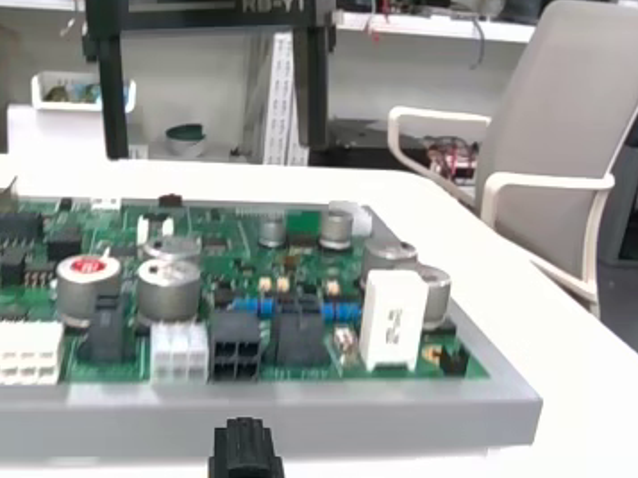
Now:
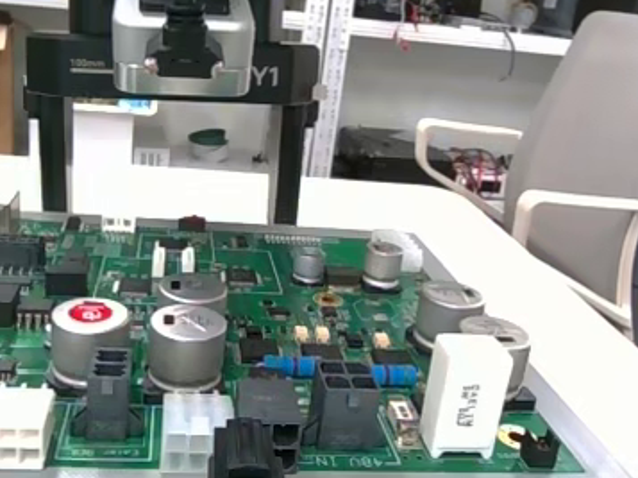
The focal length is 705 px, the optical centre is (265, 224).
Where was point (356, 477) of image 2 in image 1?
[306, 385]
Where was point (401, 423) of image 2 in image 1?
[343, 345]
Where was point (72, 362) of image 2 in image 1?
[75, 306]
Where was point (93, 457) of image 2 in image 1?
[97, 375]
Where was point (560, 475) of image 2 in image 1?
[469, 380]
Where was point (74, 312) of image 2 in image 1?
[75, 266]
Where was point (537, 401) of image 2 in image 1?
[457, 329]
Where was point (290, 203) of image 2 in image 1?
moved
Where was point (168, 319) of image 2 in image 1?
[153, 269]
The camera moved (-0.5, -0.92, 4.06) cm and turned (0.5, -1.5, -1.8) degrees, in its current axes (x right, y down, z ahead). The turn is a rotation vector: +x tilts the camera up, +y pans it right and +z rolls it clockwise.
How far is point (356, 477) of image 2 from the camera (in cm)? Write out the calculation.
Same point in image 1: (306, 385)
Lens distortion: small
With the camera's turn undone = (306, 385) rotated by (-0.5, 1.5, 1.8) degrees = (319, 393)
Disparity in y = 393 - 477 = -84 px
Pixels from centre = 393 - 224 = 169 px
Depth = (focal length * move down - pixels from centre * move ahead) / disparity = (705 * (-0.92) - 169 * 4.06) / (-84) = (-648.6 - 686.14) / (-84) = -1334.74 / (-84) = 15.9 cm
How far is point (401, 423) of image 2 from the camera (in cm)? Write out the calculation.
Same point in image 1: (343, 345)
Lens distortion: small
With the camera's turn undone = (343, 345) rotated by (-0.5, 1.5, 1.8) degrees = (358, 354)
Disparity in y = 354 - 423 = -69 px
Pixels from centre = 354 - 224 = 130 px
Depth = (focal length * move down - pixels from centre * move ahead) / disparity = (705 * (-0.92) - 130 * 4.06) / (-69) = (-648.6 - 527.8) / (-69) = -1176.4 / (-69) = 17.0 cm
